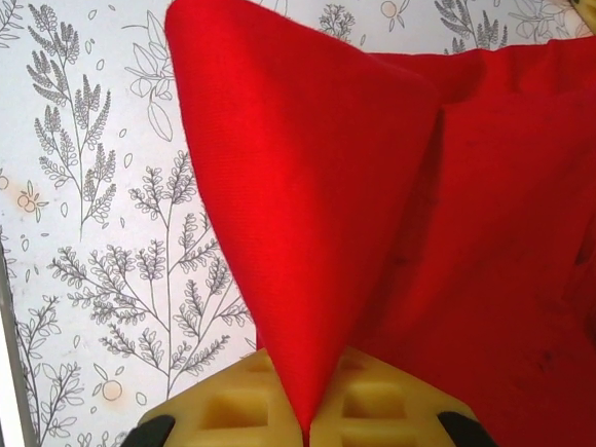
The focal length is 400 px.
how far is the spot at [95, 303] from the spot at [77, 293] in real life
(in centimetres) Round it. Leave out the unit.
1
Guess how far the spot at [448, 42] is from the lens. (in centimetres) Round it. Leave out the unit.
20
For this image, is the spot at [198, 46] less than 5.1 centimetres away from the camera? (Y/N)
N
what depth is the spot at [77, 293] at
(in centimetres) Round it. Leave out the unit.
18
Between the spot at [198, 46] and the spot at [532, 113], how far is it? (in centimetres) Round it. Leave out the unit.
17
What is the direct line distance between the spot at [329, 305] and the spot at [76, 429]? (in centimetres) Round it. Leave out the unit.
17
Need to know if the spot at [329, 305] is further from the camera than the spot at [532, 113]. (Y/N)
N
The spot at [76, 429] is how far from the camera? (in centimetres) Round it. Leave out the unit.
18
